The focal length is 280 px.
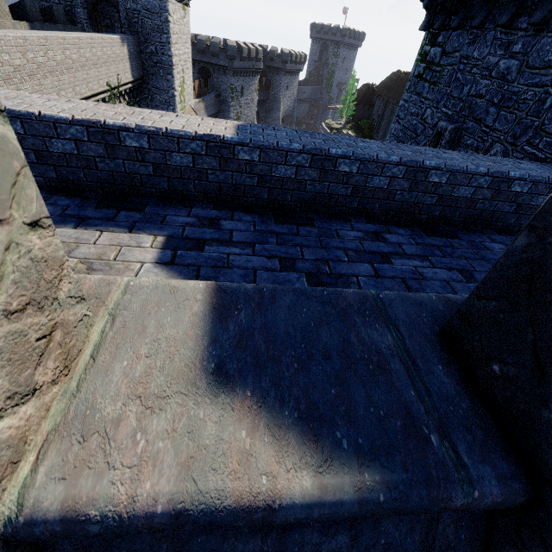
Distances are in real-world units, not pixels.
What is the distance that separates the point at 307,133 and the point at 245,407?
4.56m

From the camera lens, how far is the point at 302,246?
382 centimetres

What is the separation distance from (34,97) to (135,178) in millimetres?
1738

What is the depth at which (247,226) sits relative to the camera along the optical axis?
400 cm

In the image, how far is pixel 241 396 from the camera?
3.37ft

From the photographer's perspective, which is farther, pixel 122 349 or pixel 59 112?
pixel 59 112

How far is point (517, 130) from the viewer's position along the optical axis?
613cm

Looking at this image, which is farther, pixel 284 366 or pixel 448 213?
pixel 448 213

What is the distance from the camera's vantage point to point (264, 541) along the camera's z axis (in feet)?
3.19

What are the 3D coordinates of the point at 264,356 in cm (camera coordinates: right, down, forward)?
(-5, 34, 117)

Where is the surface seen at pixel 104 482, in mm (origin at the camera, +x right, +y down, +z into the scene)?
(-487, 588, 785)

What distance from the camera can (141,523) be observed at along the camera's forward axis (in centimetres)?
76

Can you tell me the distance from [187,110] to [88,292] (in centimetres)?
3447

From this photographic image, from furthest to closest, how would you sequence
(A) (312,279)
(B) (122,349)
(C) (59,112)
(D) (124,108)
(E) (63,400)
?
(D) (124,108) > (C) (59,112) > (A) (312,279) > (B) (122,349) > (E) (63,400)

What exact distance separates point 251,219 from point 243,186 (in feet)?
1.77

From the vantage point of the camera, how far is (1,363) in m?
0.71

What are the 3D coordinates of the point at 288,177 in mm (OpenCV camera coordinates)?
(190, -1500, 4191)

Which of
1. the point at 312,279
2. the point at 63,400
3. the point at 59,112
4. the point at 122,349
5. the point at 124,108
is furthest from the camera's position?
the point at 124,108

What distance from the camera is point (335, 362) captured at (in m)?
1.20

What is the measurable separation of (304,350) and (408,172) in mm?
4092

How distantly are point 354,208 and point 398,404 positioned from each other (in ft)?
13.0

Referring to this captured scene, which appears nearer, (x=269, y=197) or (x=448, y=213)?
(x=269, y=197)

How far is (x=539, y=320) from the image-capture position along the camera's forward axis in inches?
37.5
